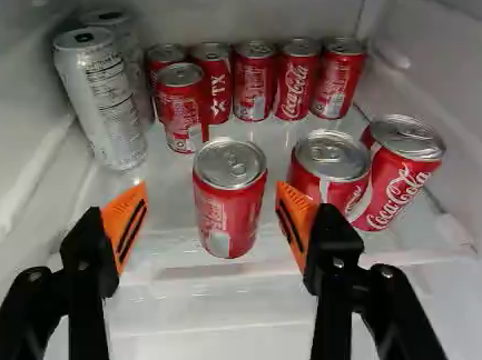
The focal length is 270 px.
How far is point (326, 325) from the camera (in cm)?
9.4
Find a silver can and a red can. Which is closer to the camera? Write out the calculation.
Silver can: pixel (88, 60), depth ≈ 24.0 cm
Red can: pixel (229, 176), depth ≈ 18.5 cm
Compare the depths: 18.5 < 24.0
Closer: red can
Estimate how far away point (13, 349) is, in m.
0.087
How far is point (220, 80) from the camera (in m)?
0.346
